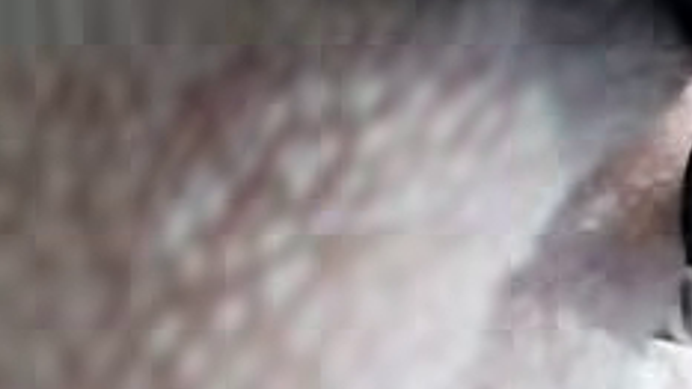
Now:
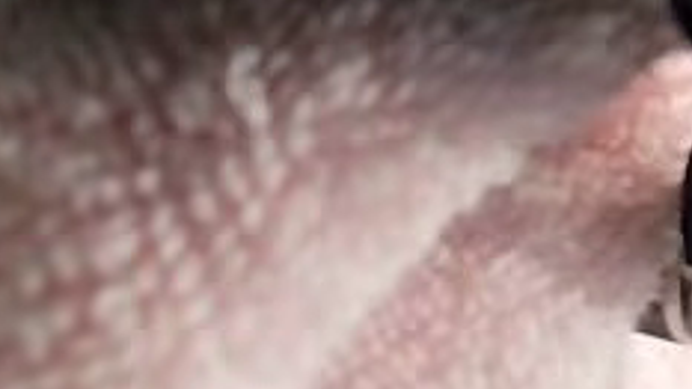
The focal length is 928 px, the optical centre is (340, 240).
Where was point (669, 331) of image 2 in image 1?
on the gripper
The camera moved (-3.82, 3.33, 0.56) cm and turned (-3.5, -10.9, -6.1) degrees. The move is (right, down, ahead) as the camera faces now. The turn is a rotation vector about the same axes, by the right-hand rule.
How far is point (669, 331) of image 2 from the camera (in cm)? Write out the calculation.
Match in image 1: it moves with the camera, so can't triangulate
Estimated depth ≈ 12.5 cm
